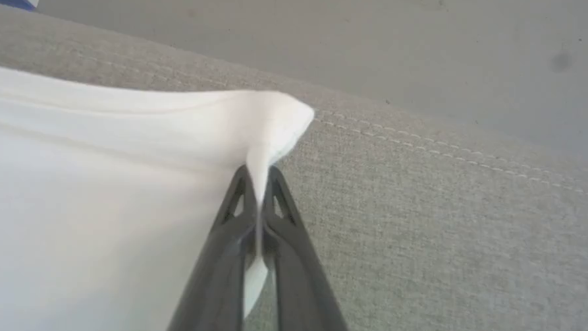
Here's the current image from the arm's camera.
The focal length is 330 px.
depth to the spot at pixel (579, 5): 60.4 cm
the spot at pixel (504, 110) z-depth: 55.9 cm
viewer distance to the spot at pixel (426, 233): 13.8 cm
